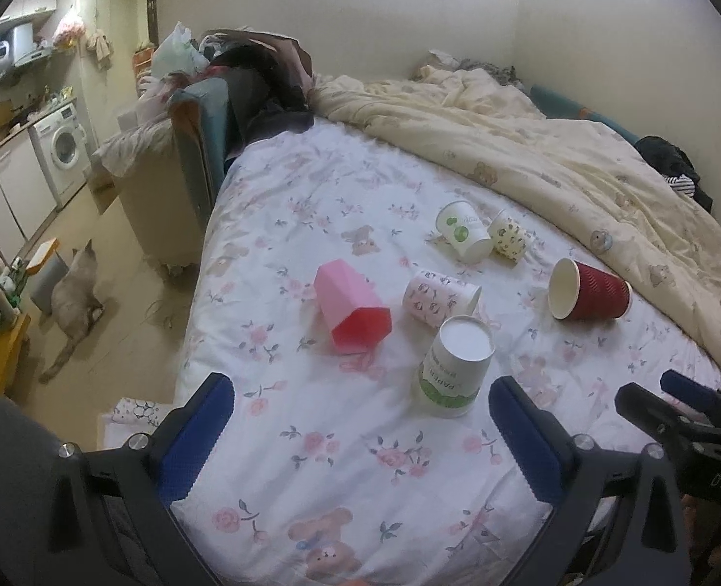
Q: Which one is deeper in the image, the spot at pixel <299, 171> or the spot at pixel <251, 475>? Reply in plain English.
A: Between the spot at pixel <251, 475> and the spot at pixel <299, 171>, the object deeper in the scene is the spot at pixel <299, 171>.
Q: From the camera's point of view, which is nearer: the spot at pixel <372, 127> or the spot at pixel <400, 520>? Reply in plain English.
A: In this photo, of the spot at pixel <372, 127> and the spot at pixel <400, 520>, the one closer to the camera is the spot at pixel <400, 520>.
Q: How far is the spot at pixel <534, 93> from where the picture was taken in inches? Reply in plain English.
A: Seen from the camera, the spot at pixel <534, 93> lies at a depth of 46.0in.
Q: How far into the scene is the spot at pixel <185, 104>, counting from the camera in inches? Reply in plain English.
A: The camera sees the spot at pixel <185, 104> at a depth of 15.3in.
